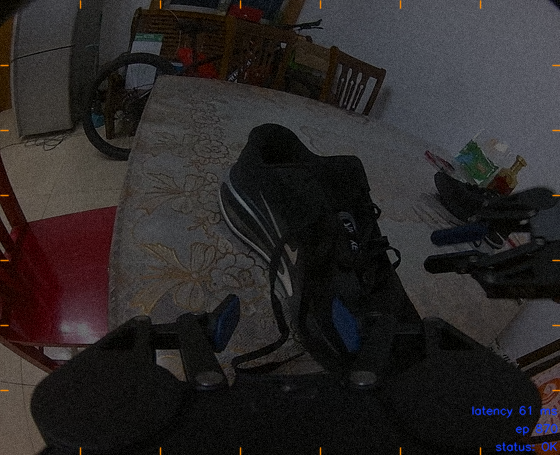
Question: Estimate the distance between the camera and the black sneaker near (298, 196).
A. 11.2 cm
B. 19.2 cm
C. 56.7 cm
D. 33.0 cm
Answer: B. 19.2 cm

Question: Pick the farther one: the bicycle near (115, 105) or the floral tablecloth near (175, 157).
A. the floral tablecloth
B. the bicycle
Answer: B. the bicycle

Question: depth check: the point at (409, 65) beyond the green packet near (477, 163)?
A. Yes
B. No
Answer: A. Yes

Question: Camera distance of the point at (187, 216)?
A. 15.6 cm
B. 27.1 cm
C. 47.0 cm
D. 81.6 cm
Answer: B. 27.1 cm

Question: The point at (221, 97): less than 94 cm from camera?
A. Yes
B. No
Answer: A. Yes

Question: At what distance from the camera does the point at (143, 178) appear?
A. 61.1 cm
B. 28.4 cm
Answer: B. 28.4 cm

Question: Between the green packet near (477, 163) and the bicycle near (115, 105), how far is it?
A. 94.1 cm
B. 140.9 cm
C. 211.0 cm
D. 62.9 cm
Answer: C. 211.0 cm

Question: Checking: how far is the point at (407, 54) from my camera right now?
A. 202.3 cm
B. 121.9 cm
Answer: B. 121.9 cm

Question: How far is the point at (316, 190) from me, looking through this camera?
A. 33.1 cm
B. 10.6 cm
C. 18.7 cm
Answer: C. 18.7 cm

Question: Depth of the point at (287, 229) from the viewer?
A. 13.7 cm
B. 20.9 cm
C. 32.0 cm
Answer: B. 20.9 cm

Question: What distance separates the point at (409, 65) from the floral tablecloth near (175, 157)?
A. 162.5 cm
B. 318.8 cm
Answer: A. 162.5 cm

